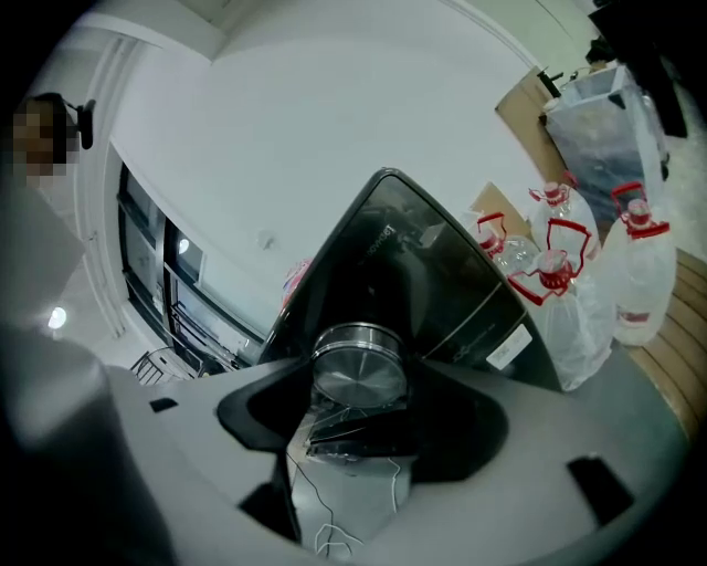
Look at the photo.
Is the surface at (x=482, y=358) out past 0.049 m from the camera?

Yep.

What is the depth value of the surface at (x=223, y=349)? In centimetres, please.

Close to 194.4 cm.

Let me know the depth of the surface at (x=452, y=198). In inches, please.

Its depth is about 27.2 in.

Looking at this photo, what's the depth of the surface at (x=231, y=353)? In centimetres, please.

196.0 cm from the camera.

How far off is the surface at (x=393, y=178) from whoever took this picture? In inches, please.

2.8 in or so.

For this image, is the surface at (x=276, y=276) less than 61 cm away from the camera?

Nope.

